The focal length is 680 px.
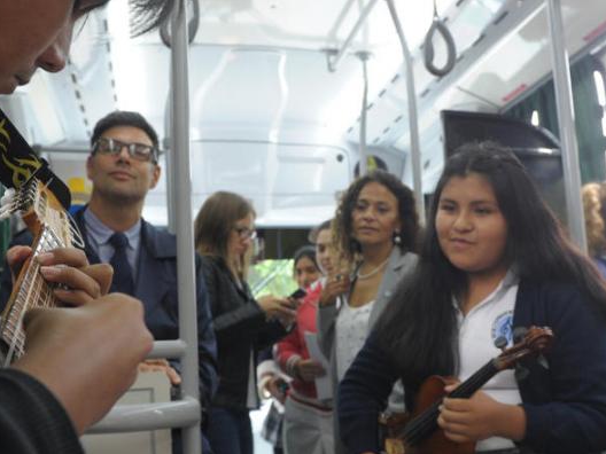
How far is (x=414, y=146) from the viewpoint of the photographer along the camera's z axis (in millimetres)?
3014

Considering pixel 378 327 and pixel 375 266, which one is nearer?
pixel 378 327

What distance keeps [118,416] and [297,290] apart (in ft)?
8.57

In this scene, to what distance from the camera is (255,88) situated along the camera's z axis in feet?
16.9

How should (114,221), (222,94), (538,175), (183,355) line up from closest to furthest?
1. (183,355)
2. (114,221)
3. (538,175)
4. (222,94)

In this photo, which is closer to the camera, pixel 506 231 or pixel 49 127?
pixel 506 231

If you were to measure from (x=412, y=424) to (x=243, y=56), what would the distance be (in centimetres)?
355

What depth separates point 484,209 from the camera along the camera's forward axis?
177 centimetres

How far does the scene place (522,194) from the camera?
1766 millimetres

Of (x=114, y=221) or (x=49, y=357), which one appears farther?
(x=114, y=221)

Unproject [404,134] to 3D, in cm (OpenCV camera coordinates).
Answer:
(94, -85, 628)

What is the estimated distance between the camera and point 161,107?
17.7ft

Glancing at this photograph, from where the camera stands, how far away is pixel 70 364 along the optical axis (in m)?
0.47

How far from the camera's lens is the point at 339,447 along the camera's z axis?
2.30 m

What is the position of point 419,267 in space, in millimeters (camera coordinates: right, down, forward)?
(327, 114, 1888)

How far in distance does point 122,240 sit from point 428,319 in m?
0.95

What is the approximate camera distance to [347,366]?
8.22 feet

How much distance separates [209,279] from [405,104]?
3379mm

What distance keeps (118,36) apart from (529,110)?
11.0 ft

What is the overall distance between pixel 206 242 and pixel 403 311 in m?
1.33

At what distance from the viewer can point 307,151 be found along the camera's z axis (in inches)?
240

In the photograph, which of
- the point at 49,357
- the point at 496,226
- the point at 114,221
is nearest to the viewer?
the point at 49,357

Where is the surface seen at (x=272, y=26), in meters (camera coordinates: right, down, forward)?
(-0.19, -1.28, 4.38)
